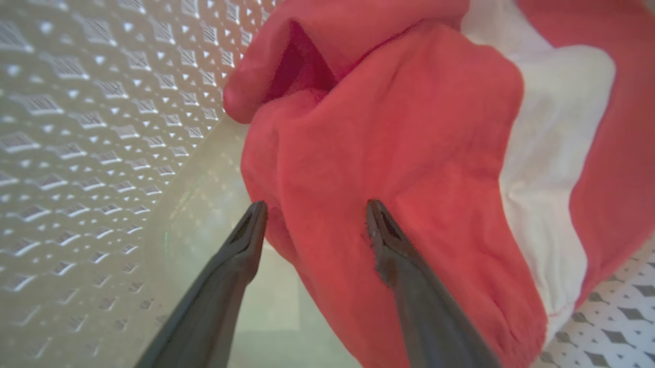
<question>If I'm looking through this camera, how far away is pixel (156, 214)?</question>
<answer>12.8 cm.</answer>
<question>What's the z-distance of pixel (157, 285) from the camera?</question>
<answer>13.3 cm.</answer>
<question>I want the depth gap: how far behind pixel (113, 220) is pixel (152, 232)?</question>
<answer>2.3 cm.</answer>
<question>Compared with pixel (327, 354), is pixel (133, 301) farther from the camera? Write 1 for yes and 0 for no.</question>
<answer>0</answer>
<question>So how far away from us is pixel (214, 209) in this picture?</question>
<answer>14.6 cm.</answer>
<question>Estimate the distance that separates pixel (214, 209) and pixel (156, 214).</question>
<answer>2.9 cm.</answer>
